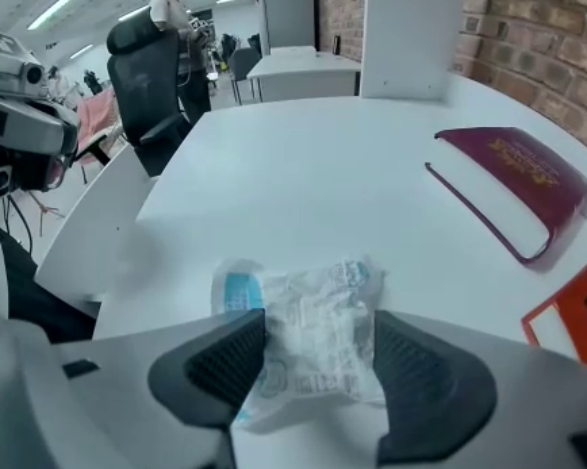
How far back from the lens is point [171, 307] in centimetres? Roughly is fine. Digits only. 14
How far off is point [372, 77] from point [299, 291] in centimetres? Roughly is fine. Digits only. 47
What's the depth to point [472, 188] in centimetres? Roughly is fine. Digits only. 15
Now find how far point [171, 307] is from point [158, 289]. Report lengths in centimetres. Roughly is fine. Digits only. 2
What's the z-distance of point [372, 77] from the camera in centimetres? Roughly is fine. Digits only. 35
